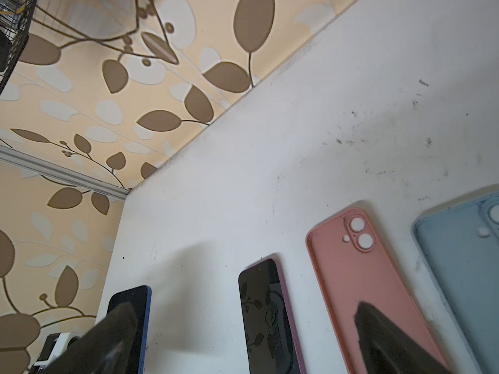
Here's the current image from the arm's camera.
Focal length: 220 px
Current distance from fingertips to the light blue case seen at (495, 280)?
19.3 cm
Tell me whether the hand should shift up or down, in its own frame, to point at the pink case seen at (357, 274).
down
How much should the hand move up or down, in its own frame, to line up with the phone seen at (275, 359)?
down by 17.8 cm
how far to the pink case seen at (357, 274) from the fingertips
17.1 cm
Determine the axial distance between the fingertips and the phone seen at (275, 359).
8.2 cm
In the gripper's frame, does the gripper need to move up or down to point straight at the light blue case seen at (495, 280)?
down
